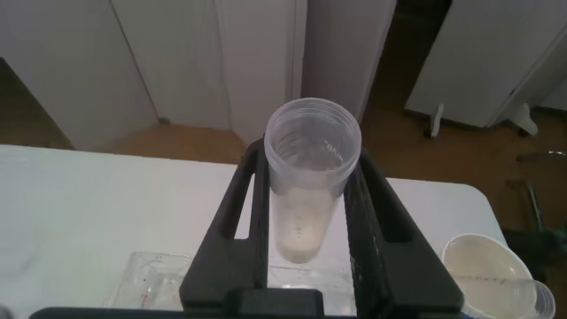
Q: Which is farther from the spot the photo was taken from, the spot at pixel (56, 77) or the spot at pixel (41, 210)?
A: The spot at pixel (56, 77)
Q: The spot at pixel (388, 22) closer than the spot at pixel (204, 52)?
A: Yes
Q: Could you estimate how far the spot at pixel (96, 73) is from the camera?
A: About 47.0 inches
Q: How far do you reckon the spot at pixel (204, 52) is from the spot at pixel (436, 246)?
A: About 43.2 inches
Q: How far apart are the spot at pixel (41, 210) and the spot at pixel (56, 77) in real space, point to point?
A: About 39.7 inches
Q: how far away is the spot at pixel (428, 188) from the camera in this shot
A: About 16.6 inches
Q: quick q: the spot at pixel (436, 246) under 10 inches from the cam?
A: No
